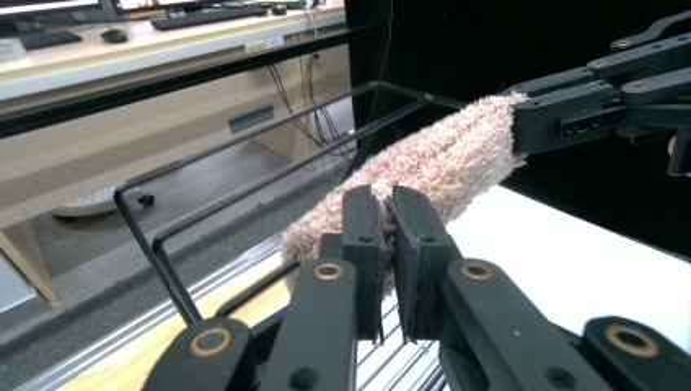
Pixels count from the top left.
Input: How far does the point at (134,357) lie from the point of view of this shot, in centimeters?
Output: 40.4 centimeters.
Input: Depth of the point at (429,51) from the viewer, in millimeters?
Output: 1451 millimeters.
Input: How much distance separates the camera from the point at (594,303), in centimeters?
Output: 40.9 centimeters.
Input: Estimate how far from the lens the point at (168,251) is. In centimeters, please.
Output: 139.0 centimeters.
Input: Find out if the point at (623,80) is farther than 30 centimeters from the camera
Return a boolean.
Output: False
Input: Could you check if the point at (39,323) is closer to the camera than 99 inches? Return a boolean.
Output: True
